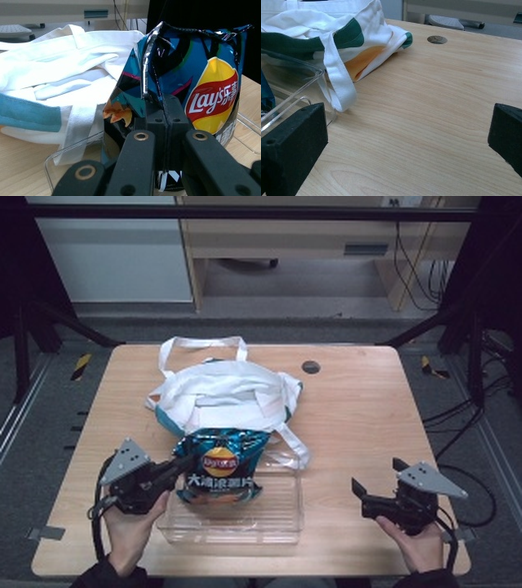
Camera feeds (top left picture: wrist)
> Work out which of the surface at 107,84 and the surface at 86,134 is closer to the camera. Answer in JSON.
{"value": "surface at 86,134"}
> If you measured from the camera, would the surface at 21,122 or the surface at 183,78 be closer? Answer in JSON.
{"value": "surface at 183,78"}
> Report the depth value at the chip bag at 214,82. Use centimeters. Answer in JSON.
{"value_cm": 12.9}
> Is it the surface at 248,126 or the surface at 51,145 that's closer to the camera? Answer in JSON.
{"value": "surface at 51,145"}
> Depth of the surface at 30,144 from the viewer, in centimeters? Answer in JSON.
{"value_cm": 26.3}
